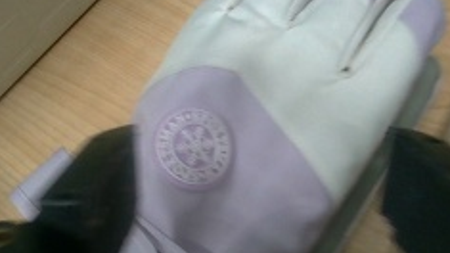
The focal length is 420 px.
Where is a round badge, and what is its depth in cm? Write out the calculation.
Position in the image: (194, 137)
Edges: (193, 110), (193, 186)
Size in the image = 186 - 110 = 76 px
Real size ≈ 2.8 cm
Distance = focal length × real size / size in the image = 420 × 2.8 / 76 = 15.5 cm
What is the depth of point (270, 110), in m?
0.15
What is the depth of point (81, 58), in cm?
27.6
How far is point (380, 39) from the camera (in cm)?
16.4
